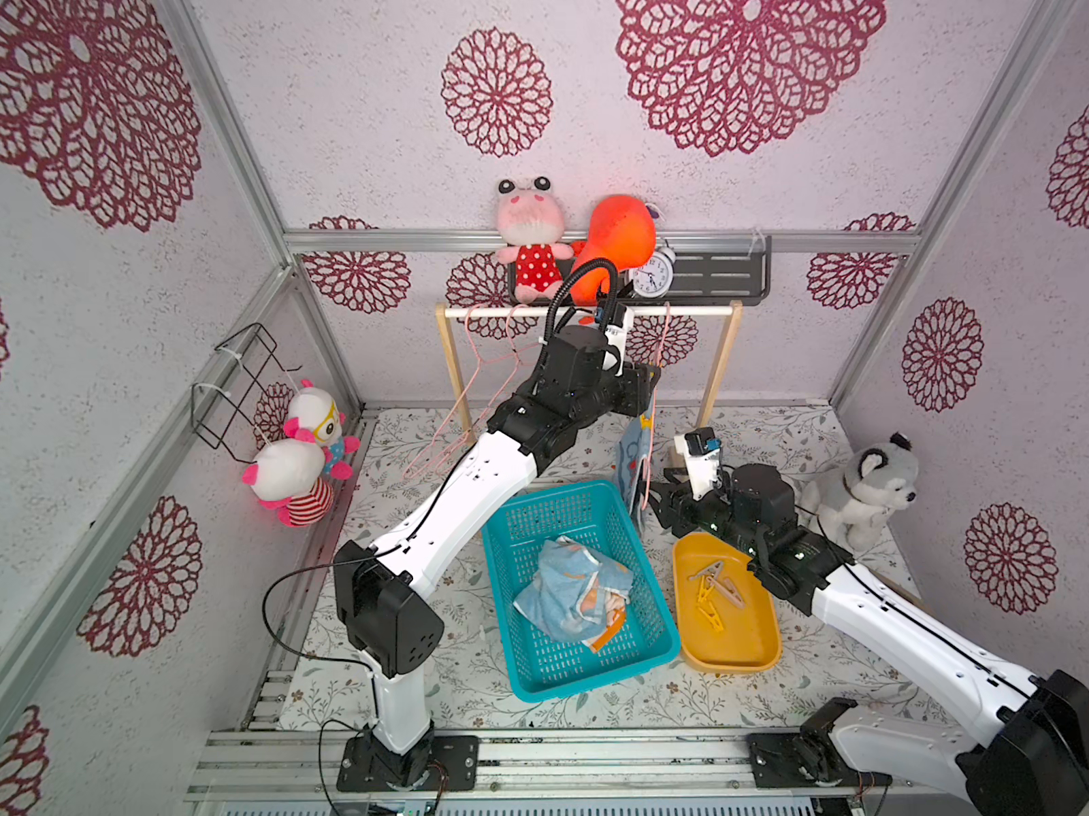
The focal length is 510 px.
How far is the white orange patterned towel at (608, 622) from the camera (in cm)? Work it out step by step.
Edges: (596, 652), (620, 593)
Actual size ≈ 10.7 cm
Size in pixels = √((620 - 596)² + (652 - 593)²) = 64 px
Distance = focal length × actual size / size in pixels = 510 × 10.7 / 64 = 85.3 cm
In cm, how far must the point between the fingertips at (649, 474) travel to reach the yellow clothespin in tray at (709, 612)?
30.6
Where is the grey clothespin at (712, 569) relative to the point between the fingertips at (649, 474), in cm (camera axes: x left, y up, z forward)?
-14.6, -18.5, 18.4
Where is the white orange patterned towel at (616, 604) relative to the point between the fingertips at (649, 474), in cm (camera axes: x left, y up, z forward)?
4.0, -23.4, 12.7
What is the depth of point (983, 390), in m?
0.848
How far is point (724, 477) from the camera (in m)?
0.710
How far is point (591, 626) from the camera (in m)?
0.842
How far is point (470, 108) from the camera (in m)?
0.793
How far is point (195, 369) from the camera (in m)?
0.753
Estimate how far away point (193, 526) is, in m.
0.753
